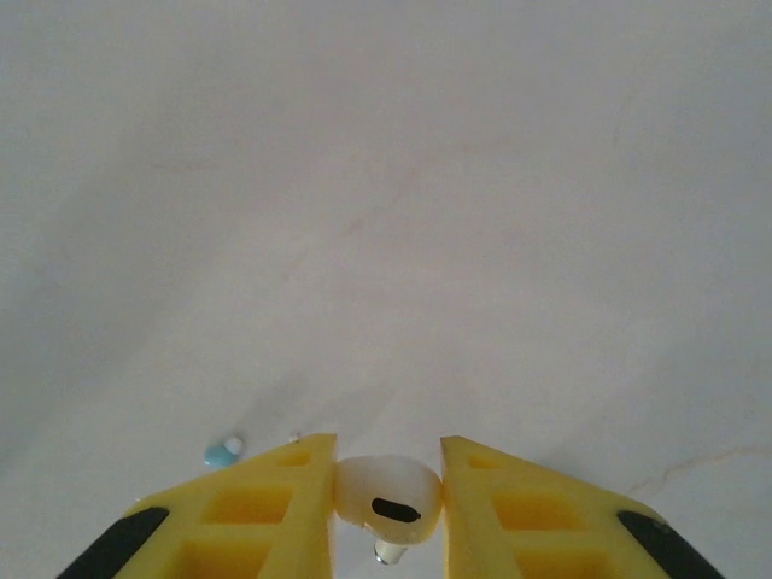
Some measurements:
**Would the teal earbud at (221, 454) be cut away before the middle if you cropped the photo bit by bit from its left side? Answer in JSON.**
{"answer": "yes"}

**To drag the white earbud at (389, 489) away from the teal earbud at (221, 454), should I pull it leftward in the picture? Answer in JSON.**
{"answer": "no"}

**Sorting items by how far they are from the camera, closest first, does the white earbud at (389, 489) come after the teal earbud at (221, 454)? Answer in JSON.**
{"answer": "no"}

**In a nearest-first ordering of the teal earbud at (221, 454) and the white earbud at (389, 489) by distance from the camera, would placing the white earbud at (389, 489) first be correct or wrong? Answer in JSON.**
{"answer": "correct"}

